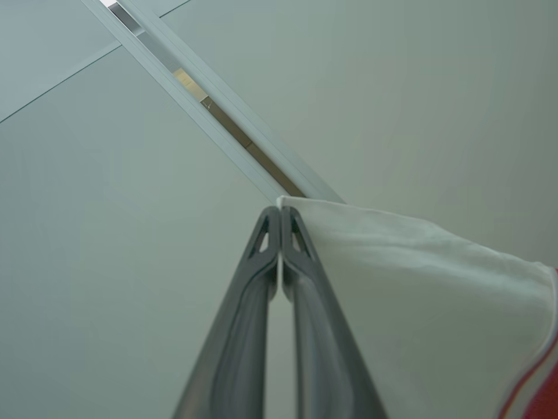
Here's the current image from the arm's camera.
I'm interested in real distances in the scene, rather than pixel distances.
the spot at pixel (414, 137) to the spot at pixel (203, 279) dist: 42.2 cm
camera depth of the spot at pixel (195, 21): 56.4 cm
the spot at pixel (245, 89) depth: 52.5 cm
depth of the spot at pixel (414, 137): 48.8 cm
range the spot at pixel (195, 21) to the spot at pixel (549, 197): 72.5 cm
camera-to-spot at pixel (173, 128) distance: 50.2 cm
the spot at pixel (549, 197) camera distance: 45.6 cm
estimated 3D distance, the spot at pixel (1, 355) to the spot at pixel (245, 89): 58.3 cm
